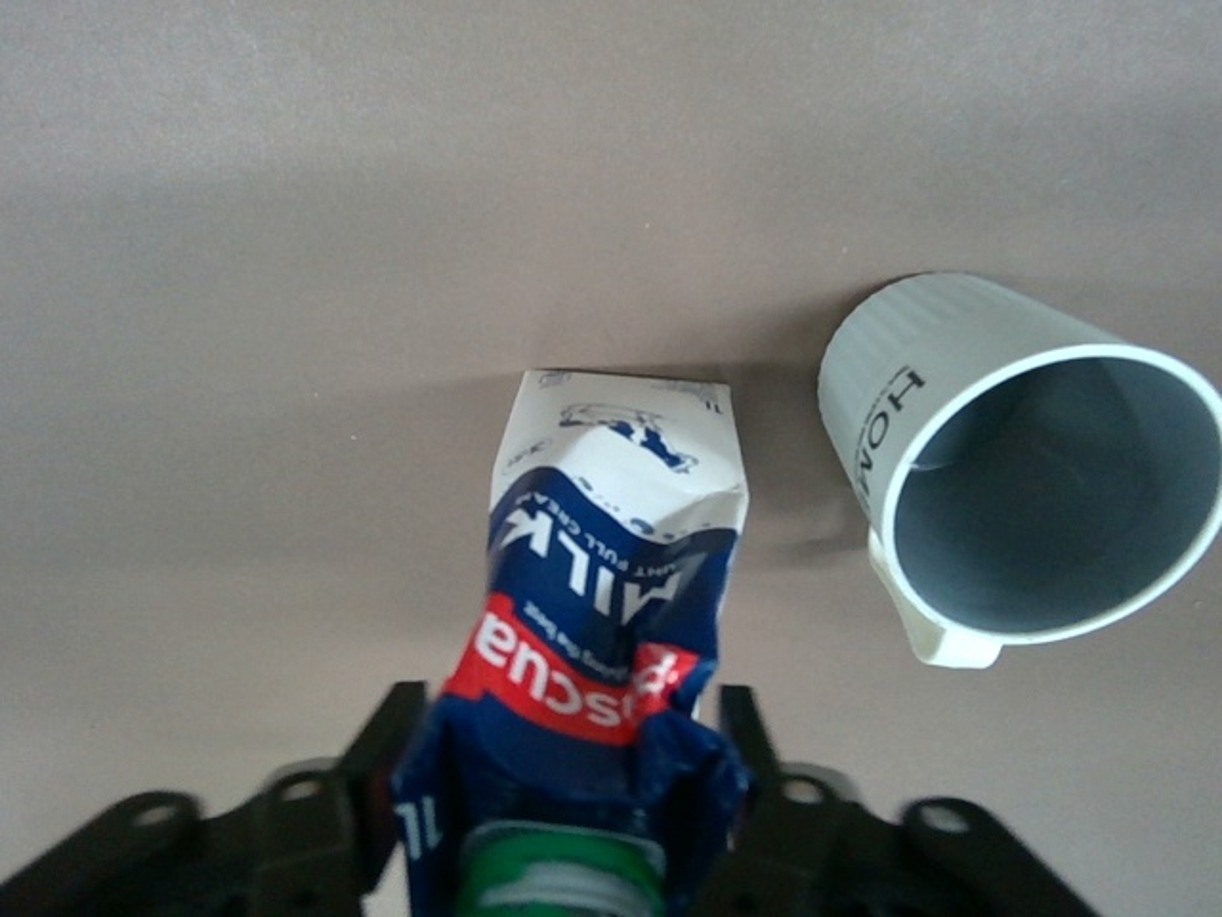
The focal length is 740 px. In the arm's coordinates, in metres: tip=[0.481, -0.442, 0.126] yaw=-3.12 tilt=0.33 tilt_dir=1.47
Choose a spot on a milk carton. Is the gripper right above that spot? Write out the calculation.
Milk carton: at (606, 593)
Going straight down, the gripper lands at: (603, 486)
Gap right in the image ≈ 0.009 m
Gap up in the image ≈ 0.042 m (measured in the arm's xy plane; from this camera angle, the point appears below the landing spot)
Image right, in the arm's axes = (cos(yaw), sin(yaw)) = (cos(-3.12), sin(-3.12)) = (-1.000, -0.022)
Image up, in the arm's axes = (-sin(yaw), cos(yaw)) = (0.022, -1.000)
Move = gap right × image right + gap up × image up = 0.009 × (-1.000, -0.022) + 0.042 × (0.022, -1.000) = (-0.008, -0.042) m
New position = tip + move = (0.481, -0.442) + (-0.008, -0.042) = (0.473, -0.484) m
Length of the move = √((-0.008)² + (-0.042)²) = 0.043 m
Lined up (within 0.02 m)? 0.043 ≥ 0.02, so no
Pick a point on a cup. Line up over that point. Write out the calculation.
Cup: at (1020, 470)
Going straight down, the gripper lands at: (603, 486)
Gap right in the image ≈ 0.140 m
Gap up in the image ≈ 0.021 m
Image right, in the arm's axes = (cos(yaw), sin(yaw)) = (cos(-3.12), sin(-3.12)) = (-1.000, -0.022)
Image up, in the arm's axes = (-sin(yaw), cos(yaw)) = (0.022, -1.000)
Move = gap right × image right + gap up × image up = 0.140 × (-1.000, -0.022) + 0.021 × (0.022, -1.000) = (-0.140, -0.024) m
New position = tip + move = (0.481, -0.442) + (-0.140, -0.024) = (0.341, -0.466) m
Length of the move = √((-0.140)² + (-0.024)²) = 0.142 m
Lined up already (within 0.02 m)? 0.142 ≥ 0.02, so no
